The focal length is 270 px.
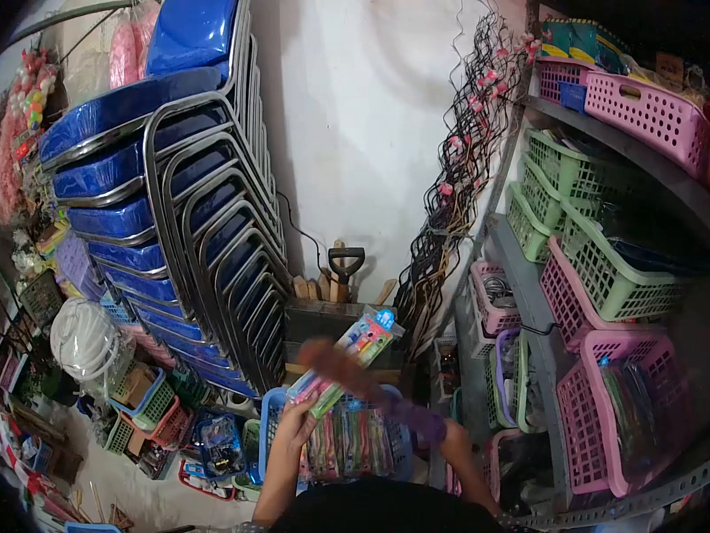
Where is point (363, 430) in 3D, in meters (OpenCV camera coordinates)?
(0.026, 0.514, 0.742)

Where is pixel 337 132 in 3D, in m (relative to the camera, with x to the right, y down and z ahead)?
(-0.060, -0.444, 0.826)

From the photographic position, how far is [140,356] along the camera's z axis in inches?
37.99

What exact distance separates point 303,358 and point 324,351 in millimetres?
39

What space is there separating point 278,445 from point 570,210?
744 millimetres

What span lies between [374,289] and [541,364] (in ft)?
2.819

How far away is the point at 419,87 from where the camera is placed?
27.67 inches

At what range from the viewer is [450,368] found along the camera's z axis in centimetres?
124.8

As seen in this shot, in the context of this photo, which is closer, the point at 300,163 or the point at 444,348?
the point at 300,163

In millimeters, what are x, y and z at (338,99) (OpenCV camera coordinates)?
(-56, -532, 750)

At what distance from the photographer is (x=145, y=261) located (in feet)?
1.317

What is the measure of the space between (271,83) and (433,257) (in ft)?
2.820

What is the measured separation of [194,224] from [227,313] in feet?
0.912

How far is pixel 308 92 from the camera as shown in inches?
28.96

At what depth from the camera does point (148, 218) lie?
36.1 centimetres

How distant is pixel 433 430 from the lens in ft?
1.456

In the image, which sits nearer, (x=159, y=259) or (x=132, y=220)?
(x=132, y=220)

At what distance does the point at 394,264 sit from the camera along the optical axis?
3.815 feet

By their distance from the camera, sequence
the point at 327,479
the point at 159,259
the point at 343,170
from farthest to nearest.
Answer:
1. the point at 343,170
2. the point at 327,479
3. the point at 159,259

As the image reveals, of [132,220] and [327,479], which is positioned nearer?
[132,220]

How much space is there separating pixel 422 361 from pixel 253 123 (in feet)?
5.044

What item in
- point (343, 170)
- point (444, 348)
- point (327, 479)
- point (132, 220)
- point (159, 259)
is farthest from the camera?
point (444, 348)

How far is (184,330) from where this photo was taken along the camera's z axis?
0.680 metres
